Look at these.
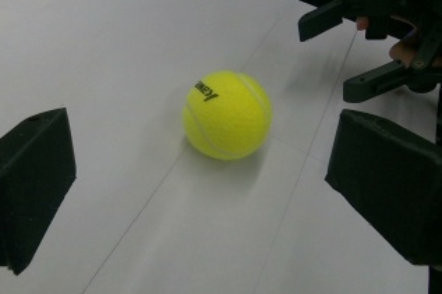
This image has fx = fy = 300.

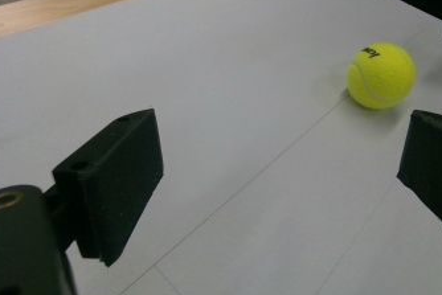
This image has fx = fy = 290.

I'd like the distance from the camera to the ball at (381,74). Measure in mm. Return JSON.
{"value_mm": 270}
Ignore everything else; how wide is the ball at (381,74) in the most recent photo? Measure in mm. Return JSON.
{"value_mm": 65}
